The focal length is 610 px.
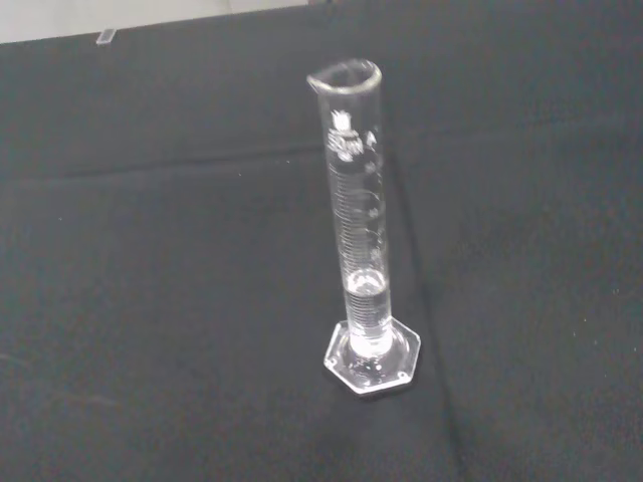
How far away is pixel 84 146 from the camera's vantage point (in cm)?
62.0

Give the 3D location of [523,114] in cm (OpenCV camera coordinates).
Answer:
(18.6, -11.9, 57.6)

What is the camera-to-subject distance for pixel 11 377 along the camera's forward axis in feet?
1.356

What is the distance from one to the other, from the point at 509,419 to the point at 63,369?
28.6 centimetres

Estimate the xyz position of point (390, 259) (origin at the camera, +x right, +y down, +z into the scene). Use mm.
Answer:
(49, 13, 455)

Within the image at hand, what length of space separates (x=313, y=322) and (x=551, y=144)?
276mm

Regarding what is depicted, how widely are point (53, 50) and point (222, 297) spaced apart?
52.9 centimetres

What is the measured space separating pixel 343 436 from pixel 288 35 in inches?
21.51

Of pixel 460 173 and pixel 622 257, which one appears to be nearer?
pixel 622 257

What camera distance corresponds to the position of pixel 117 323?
1.436ft

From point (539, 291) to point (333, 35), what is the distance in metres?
0.452

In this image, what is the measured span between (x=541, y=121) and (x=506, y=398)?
0.303 m

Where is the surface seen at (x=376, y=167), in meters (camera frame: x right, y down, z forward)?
(0.024, -0.035, 0.285)

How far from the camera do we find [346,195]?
0.294m

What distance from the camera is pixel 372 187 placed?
29.1 centimetres

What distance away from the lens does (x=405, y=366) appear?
380 millimetres

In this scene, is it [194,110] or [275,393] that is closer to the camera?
[275,393]

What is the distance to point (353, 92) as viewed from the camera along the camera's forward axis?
256 millimetres

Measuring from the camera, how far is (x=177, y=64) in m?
0.732

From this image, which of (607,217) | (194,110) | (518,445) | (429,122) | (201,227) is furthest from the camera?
(194,110)

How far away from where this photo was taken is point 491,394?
364 millimetres

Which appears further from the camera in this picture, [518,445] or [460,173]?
[460,173]

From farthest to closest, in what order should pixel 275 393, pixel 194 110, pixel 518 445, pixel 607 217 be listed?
pixel 194 110 → pixel 607 217 → pixel 275 393 → pixel 518 445
